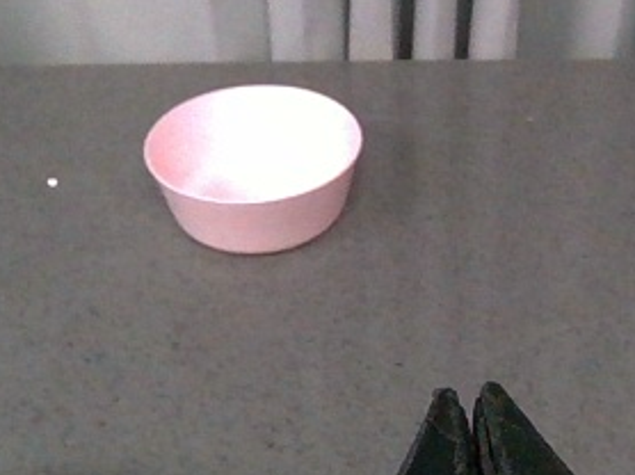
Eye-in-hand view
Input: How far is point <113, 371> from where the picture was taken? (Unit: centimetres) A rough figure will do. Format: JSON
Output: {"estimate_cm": 43}
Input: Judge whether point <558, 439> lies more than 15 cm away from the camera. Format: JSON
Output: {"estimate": true}
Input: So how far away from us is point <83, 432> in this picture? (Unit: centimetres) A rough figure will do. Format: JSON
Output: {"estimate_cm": 40}
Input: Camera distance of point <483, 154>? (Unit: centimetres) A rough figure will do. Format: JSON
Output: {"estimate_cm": 56}
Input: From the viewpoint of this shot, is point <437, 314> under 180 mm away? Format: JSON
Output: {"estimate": false}
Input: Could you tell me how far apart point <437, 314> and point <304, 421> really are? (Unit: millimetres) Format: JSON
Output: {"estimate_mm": 91}
